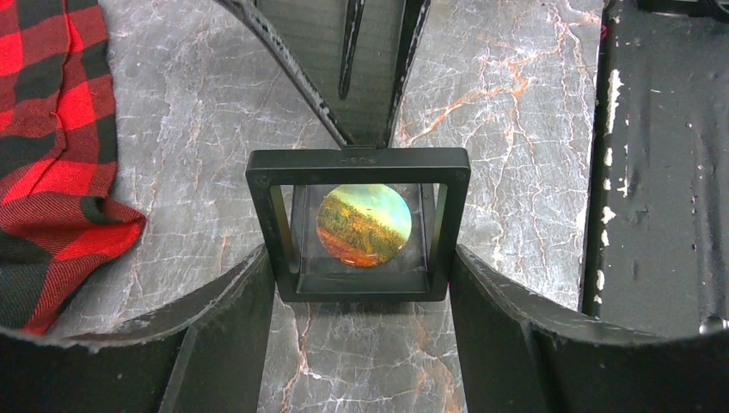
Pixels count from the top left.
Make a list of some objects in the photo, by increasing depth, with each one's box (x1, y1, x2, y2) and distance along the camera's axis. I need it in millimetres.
round landscape picture: [316, 184, 412, 268]; 154 mm
red black plaid cloth: [0, 0, 145, 334]; 178 mm

